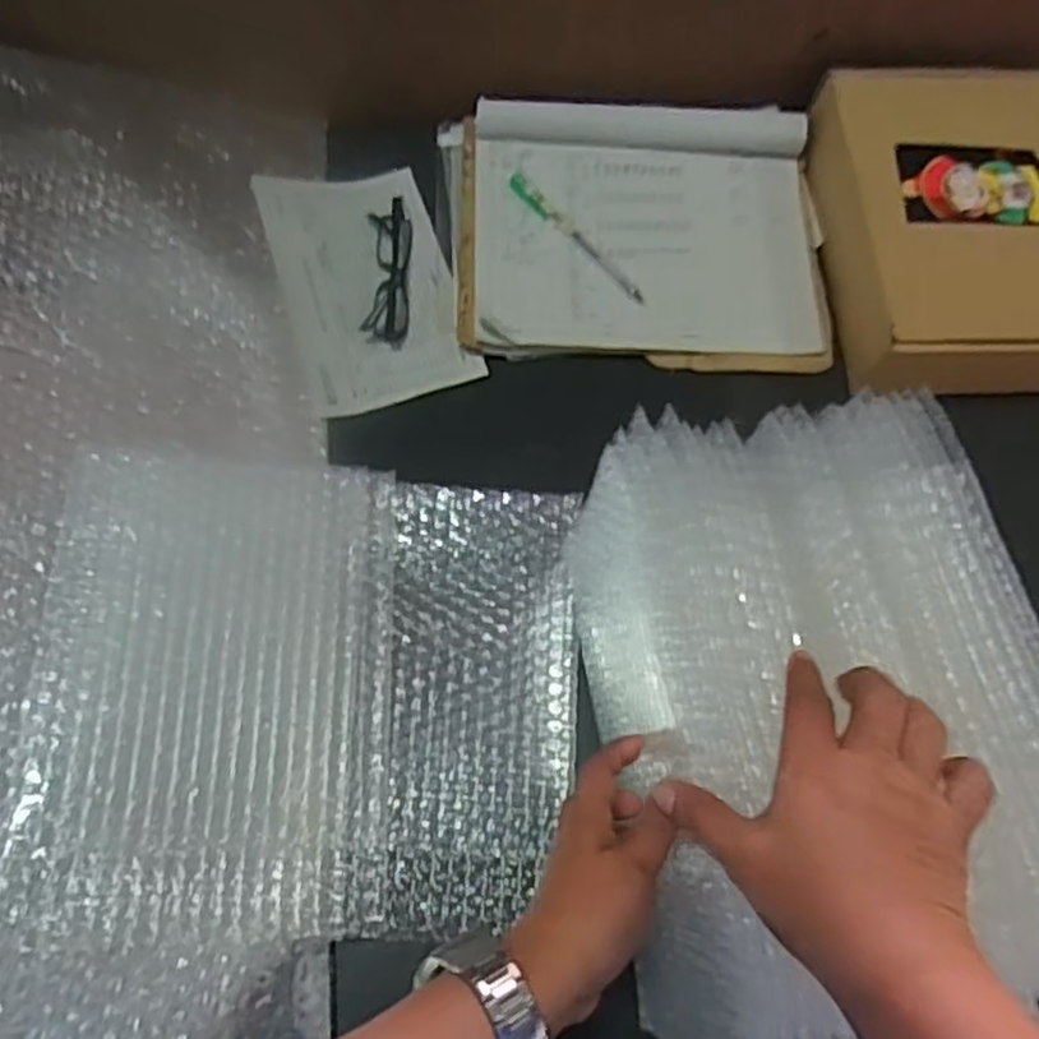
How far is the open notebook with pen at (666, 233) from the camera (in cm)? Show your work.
Opposite edges: (448, 231), (817, 243)
Actual span across the line of sight ≈ 30.3 cm
Apparent span = √((817 − 448)² + (243 − 231)²) = 369 px
Focal length ≈ 860 px
Depth = focal length × actual span / apparent span = 860 × 30.3 / 369 = 70.6 cm
